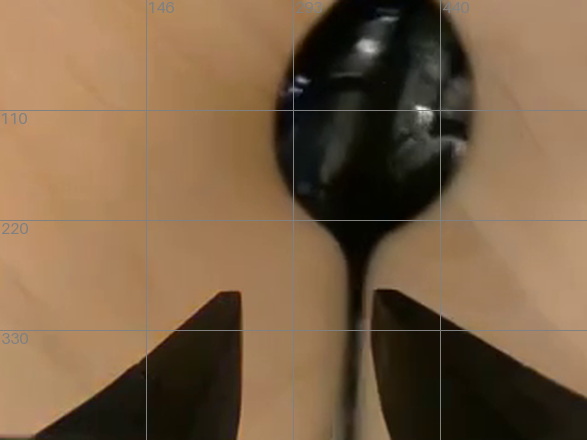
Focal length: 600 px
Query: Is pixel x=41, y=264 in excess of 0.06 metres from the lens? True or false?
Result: true
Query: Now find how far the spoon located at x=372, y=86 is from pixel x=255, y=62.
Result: 0.025 metres
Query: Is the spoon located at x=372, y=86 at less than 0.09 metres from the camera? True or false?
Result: false
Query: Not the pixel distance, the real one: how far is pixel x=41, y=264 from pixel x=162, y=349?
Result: 0.081 metres
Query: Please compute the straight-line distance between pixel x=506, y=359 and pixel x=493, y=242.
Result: 0.058 metres
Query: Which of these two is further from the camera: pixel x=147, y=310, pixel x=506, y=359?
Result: pixel x=147, y=310
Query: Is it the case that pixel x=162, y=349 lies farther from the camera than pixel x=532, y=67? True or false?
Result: false
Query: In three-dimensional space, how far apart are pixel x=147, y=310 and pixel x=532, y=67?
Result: 0.101 metres
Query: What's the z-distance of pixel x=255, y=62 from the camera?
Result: 0.124 metres
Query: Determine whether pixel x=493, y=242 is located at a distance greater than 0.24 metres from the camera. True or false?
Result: false
